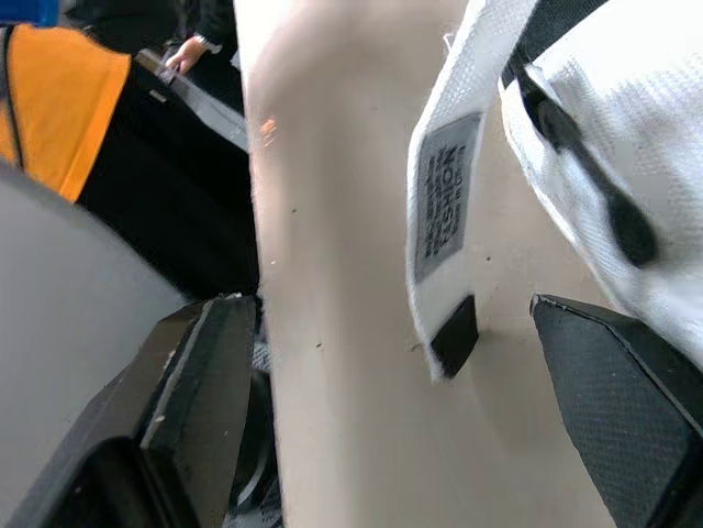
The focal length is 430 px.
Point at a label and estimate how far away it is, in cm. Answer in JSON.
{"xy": [447, 147], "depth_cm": 8.7}
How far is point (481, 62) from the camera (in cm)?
7.6
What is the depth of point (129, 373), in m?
0.065
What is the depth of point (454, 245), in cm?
10.4
